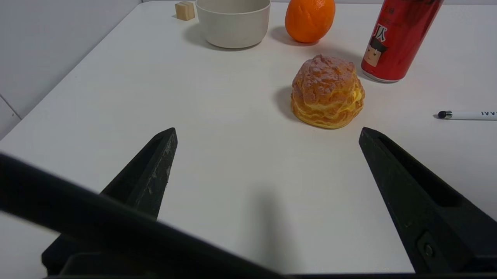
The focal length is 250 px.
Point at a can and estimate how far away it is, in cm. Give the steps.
Location: (406, 16)
Opposite edges: (376, 23), (420, 45)
Apparent size = sqrt((420 - 376)**2 + (45 - 23)**2) = 49 px
Actual size ~ 5.5 cm
Distance from the camera = focal length * actual size / apparent size = 250 * 5.5 / 49 = 28.1 cm
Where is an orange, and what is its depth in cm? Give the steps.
Location: (309, 16)
Opposite edges: (285, 21), (332, 21)
Apparent size = 332 - 285 = 47 px
Actual size ~ 7.0 cm
Distance from the camera = focal length * actual size / apparent size = 250 * 7.0 / 47 = 37.2 cm
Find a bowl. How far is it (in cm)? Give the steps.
Location: (233, 19)
Opposite edges: (199, 24), (268, 24)
Apparent size = 268 - 199 = 69 px
Actual size ~ 10.2 cm
Distance from the camera = focal length * actual size / apparent size = 250 * 10.2 / 69 = 37.0 cm
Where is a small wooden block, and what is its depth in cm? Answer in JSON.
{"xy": [185, 12], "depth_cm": 46.1}
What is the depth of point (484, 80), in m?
0.321
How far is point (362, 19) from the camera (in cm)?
47.1
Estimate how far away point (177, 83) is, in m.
0.315
